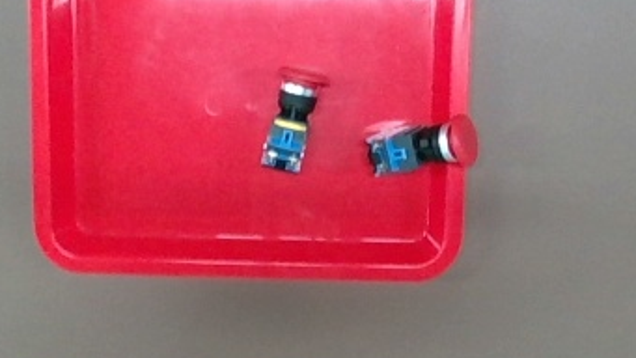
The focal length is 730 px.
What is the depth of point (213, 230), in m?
0.59
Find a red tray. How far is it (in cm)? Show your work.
Pixel: (163, 30)
Edges: (33, 98), (467, 110)
Apparent span = √((467 - 33)² + (110 - 98)²) = 434 px
Actual span ≈ 33.3 cm
Depth = focal length × actual span / apparent span = 730 × 33.3 / 434 = 56.0 cm
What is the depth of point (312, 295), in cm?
59.5
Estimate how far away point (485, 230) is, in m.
0.58
